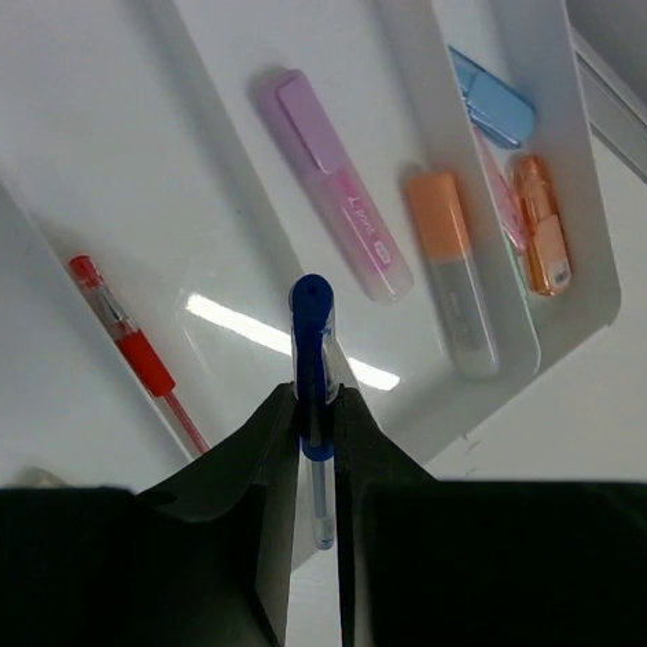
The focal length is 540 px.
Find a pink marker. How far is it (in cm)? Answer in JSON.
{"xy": [289, 106], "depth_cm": 22.9}
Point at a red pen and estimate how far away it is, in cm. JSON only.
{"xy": [131, 339], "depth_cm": 21.9}
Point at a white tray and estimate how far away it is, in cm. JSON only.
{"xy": [109, 113], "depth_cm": 20.6}
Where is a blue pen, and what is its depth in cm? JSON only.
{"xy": [311, 301], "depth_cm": 11.3}
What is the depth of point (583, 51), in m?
0.34
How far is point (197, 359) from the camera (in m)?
0.24
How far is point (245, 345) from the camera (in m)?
0.25
